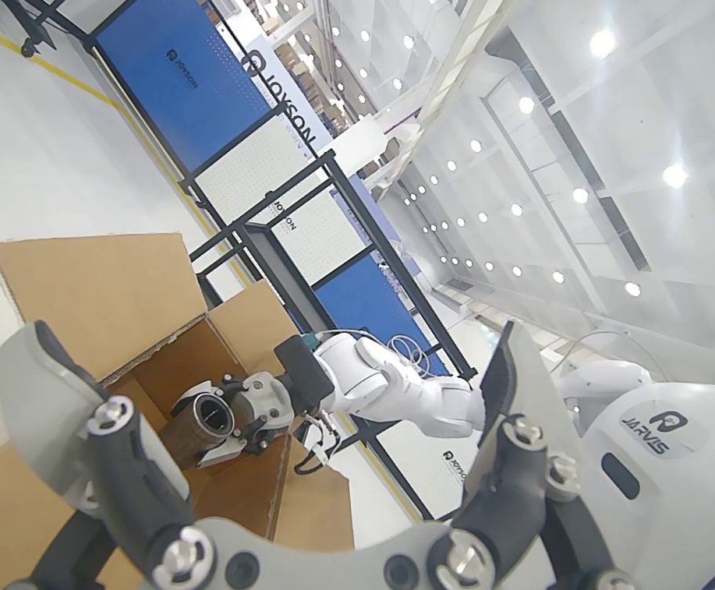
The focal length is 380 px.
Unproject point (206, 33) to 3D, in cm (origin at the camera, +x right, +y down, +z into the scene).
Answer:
(-122.4, -213.9, 293.2)

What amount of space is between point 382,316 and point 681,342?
4.753m

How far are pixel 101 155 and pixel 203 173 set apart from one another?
98.6cm

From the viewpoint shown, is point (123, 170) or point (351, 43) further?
point (351, 43)

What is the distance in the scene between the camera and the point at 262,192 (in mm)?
3112

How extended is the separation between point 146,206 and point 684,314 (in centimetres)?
645.9

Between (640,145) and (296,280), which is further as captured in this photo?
(640,145)

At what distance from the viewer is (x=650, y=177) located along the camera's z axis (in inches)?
181.74

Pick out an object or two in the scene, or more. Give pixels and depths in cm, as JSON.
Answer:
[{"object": "bearing", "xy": [210, 415], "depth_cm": 37.4}]

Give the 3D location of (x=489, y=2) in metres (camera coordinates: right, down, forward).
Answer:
(1.508, -3.337, 4.348)

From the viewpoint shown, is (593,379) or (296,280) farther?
(296,280)

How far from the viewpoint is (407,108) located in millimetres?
5840

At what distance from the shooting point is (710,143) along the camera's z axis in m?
3.938

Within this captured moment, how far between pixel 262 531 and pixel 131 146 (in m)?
3.083

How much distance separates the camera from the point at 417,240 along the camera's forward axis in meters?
6.836

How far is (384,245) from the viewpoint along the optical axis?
1139 mm

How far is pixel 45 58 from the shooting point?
7.181 feet

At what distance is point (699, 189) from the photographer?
13.967 ft
